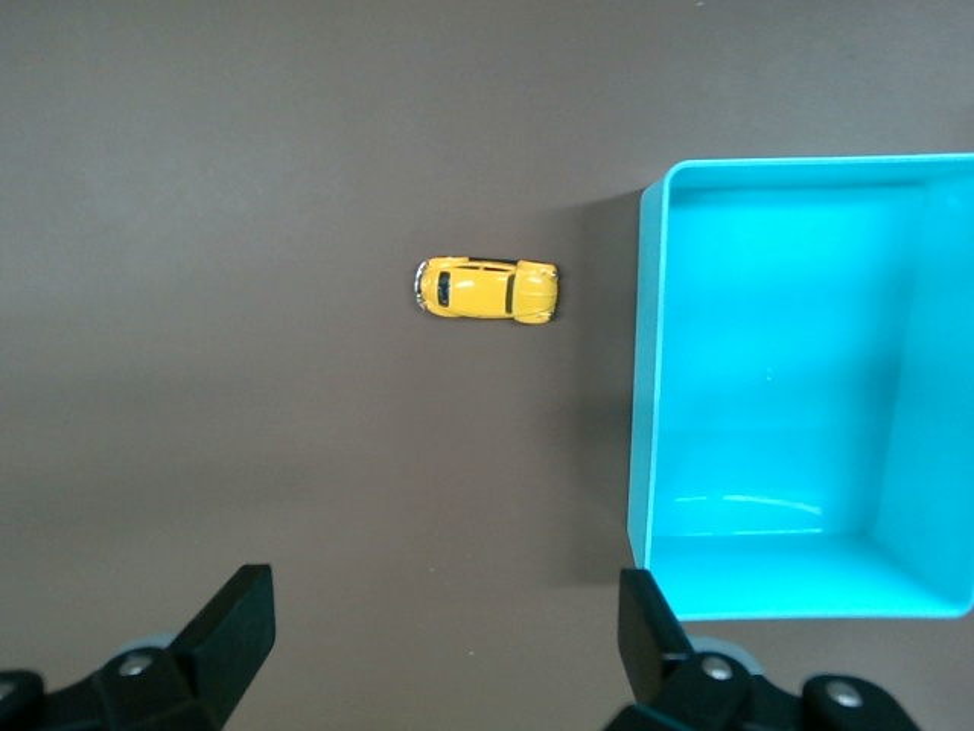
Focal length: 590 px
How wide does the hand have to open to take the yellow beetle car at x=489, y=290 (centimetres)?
My estimate is 4.5 cm.

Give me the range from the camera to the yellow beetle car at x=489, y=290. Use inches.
About 17.4 in from the camera.

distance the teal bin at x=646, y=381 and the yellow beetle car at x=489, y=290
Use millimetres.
Around 133 mm, point to point.

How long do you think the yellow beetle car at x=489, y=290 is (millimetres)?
I'd say 112 mm.

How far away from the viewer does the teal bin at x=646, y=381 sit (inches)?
Close to 16.8 in.

